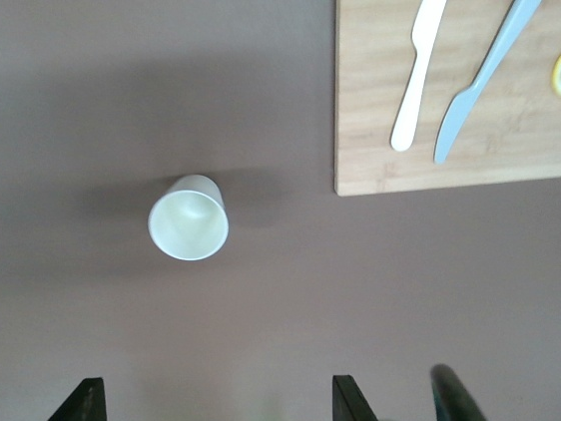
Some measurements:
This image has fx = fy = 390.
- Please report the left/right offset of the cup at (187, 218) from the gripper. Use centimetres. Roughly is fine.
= 5 to the left
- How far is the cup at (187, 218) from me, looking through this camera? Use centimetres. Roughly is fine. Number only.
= 44
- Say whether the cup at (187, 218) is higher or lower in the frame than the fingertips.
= higher
